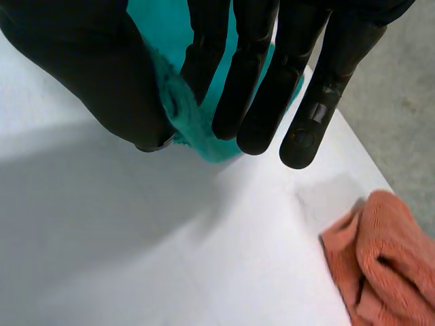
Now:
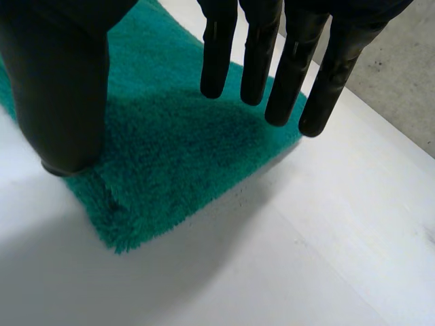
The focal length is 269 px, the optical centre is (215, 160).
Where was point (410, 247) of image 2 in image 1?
[266, 195]
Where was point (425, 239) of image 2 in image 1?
[291, 193]
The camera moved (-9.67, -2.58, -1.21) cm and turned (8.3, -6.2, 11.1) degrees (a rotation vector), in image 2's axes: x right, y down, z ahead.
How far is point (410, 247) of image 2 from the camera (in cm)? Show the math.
In image 1: (266, 195)
Lens distortion: small
Without the rotation = (266, 195) rotated by (-8.3, 6.2, -11.1) degrees = (309, 223)
Parallax in x = 309 - 410 = -101 px
Pixels from centre = 309 - 215 = 94 px
Depth = (focal length * move right - pixels from centre * move ahead) / parallax = (269 * (-9.67) - 94 * (-1.21)) / (-101) = (-2601.23 - (-113.74)) / (-101) = -2487.49 / (-101) = 24.6 cm
